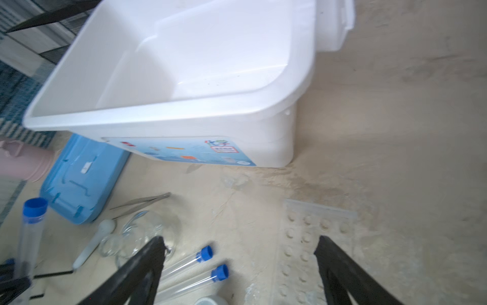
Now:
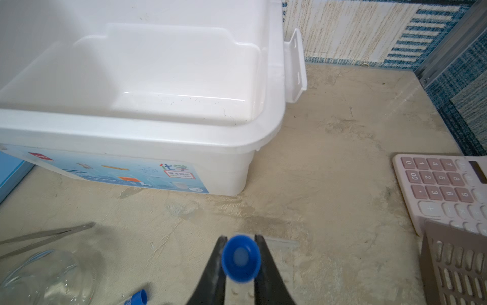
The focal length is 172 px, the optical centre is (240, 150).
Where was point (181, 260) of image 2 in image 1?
[237, 225]
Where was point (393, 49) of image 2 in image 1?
out of view
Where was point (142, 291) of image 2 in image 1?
[208, 247]
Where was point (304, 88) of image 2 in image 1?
[350, 27]
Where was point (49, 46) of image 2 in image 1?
[121, 57]
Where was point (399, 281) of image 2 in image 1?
out of view
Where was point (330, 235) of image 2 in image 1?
[405, 209]
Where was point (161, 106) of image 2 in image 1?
[209, 88]
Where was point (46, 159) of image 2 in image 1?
[131, 146]
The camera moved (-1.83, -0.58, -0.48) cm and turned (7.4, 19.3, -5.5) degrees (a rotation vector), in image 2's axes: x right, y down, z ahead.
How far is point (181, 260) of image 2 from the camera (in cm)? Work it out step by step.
Same point in image 1: (237, 225)
Lens distortion: small, but non-square pixels can throw off triangulation
Estimated depth ≈ 21.6 cm
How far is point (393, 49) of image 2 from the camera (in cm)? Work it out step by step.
Same point in image 1: out of view, so can't triangulate
Estimated depth ≈ 39.8 cm
